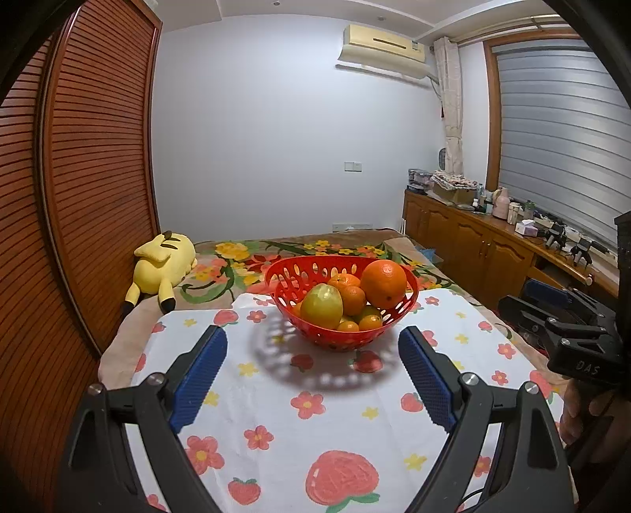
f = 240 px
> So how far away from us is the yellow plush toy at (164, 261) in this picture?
Maybe 84.6 centimeters.
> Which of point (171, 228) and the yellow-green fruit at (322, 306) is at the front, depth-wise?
The yellow-green fruit at (322, 306) is nearer the lens.
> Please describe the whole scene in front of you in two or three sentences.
I see a bedroom with a red basket of fruit resting on a white cloth printed with strawberries and flowers. A yellow plush toy sits to the left near a slatted wooden wardrobe. In the background there is a pale wall with an air conditioner, and a wooden cabinet with various items on it stands below a window with closed blinds.
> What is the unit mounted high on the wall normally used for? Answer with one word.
Cooling
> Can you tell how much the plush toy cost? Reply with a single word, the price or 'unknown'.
Unknown
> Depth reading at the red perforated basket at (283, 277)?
The camera is 43.0 centimeters from the red perforated basket at (283, 277).
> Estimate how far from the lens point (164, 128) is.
Somewhere near 158.1 centimeters.
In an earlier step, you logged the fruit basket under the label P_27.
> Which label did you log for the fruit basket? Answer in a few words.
Label P_27
